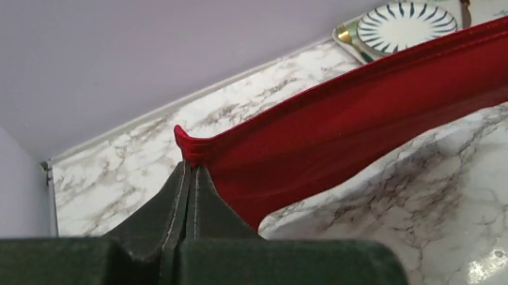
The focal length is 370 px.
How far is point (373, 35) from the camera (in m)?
0.843
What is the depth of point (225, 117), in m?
0.795
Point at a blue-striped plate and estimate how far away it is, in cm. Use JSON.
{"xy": [393, 27], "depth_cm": 84.6}
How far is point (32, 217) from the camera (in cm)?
71.3
